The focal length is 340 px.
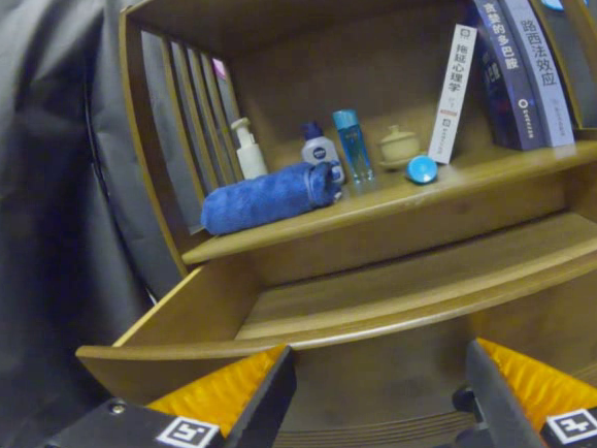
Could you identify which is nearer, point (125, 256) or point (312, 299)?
point (312, 299)

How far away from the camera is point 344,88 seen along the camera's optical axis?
607 mm

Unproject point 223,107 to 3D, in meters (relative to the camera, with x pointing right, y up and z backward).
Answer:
(-0.148, 0.238, -0.580)

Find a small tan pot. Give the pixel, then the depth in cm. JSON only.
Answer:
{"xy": [398, 144], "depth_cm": 51.0}

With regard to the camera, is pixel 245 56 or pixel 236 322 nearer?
pixel 236 322

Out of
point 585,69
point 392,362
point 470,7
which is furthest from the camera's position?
point 585,69

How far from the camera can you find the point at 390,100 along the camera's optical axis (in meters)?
0.594

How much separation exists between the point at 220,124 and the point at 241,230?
0.269 m

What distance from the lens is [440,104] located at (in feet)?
1.390

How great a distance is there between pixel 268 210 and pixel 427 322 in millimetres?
290

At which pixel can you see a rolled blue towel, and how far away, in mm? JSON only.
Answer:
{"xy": [271, 196], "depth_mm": 391}

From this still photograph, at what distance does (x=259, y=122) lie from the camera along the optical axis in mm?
663

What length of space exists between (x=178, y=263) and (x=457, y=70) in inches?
18.48

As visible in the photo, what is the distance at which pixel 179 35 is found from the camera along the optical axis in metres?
0.463

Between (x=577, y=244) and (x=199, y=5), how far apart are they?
0.628 meters

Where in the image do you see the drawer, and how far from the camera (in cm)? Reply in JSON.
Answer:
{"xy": [436, 279], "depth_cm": 35.9}

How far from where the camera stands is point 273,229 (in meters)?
0.366

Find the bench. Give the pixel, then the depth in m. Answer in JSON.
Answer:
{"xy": [498, 170], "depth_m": 0.292}

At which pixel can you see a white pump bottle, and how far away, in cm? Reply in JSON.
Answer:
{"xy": [247, 150], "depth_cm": 58.3}

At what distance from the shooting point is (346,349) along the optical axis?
0.138m

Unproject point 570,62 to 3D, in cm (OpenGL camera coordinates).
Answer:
(61.0, 45.4, -51.4)

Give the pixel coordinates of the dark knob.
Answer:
[467,401]

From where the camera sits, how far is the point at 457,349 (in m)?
0.128
